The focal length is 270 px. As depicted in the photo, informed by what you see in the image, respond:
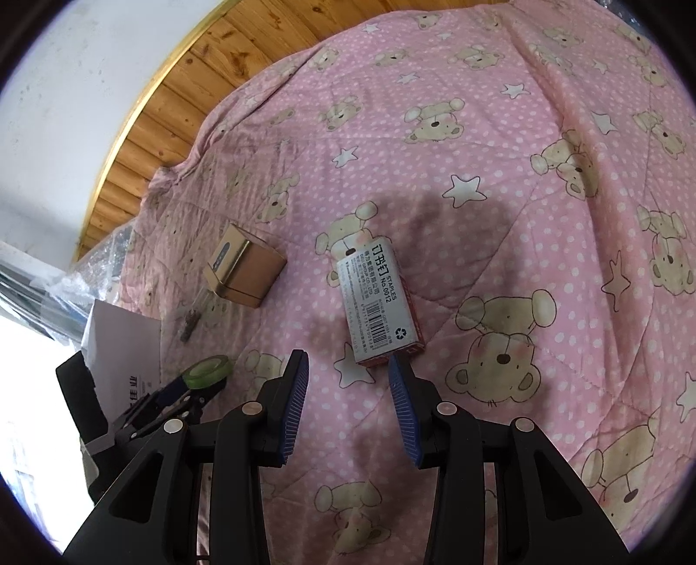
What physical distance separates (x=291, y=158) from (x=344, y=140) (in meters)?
0.074

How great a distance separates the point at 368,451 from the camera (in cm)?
13.5

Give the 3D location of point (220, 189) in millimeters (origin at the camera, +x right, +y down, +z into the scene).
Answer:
(-195, -155, 369)

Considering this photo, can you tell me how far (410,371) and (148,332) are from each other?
0.400 m

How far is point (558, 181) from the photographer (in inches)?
4.67

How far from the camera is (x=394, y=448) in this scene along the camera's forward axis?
0.411 feet

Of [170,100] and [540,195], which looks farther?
[170,100]

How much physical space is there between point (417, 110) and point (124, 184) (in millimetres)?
762

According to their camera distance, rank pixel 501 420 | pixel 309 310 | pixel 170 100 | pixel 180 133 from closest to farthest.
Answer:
pixel 501 420 < pixel 309 310 < pixel 170 100 < pixel 180 133

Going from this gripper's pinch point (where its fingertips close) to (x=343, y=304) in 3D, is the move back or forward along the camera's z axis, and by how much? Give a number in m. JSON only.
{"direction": "forward", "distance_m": 0.047}

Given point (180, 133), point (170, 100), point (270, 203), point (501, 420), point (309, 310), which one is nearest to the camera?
point (501, 420)

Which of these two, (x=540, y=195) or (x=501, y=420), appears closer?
(x=501, y=420)

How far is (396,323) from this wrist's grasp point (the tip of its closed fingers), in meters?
0.032

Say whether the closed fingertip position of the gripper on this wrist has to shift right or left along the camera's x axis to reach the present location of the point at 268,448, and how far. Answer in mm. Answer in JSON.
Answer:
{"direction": "left", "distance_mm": 23}

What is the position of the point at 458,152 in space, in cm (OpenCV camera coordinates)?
(8.4, -9.9, 16.6)

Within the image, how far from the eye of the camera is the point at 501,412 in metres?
0.105

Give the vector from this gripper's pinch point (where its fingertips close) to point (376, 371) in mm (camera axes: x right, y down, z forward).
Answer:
(17, 12, 21)

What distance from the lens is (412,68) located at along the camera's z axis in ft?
0.750

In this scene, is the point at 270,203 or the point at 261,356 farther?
the point at 270,203

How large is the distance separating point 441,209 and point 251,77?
46.5 cm

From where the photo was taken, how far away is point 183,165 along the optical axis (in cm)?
50.9

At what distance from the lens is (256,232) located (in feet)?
0.876

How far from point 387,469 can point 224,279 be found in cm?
17.3

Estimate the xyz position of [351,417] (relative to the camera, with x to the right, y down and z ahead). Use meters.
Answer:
(0.004, 0.078, 0.149)

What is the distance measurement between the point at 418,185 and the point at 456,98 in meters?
0.112

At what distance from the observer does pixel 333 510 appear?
0.128 meters

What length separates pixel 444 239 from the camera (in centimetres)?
15.3
